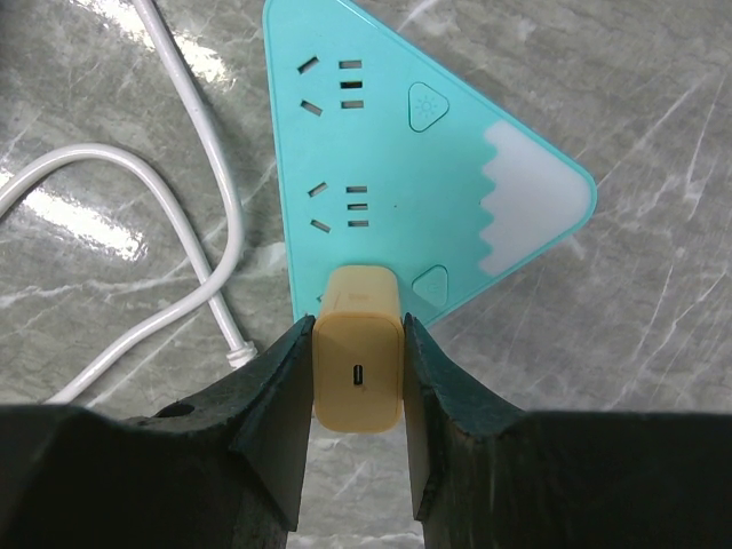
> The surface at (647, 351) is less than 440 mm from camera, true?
Yes
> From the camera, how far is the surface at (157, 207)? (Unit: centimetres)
19.1 cm
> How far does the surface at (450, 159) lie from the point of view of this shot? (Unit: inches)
6.3 in
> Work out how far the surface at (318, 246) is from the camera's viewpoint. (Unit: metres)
0.172 m
